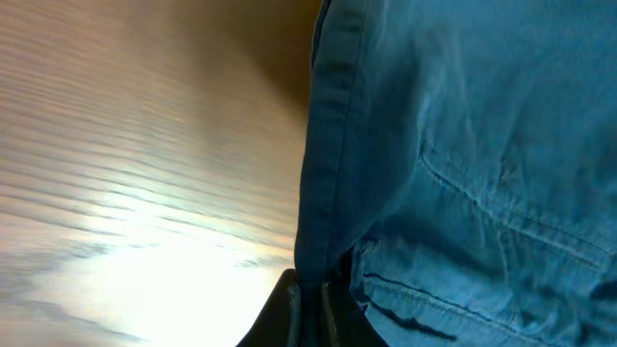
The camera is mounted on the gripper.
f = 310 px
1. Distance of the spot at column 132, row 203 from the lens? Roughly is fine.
19 cm
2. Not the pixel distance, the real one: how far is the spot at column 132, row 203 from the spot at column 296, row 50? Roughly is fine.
14 cm
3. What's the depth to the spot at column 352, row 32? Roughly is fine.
20 cm
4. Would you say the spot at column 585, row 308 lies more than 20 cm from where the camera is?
Yes
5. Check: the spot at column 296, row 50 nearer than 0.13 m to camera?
No
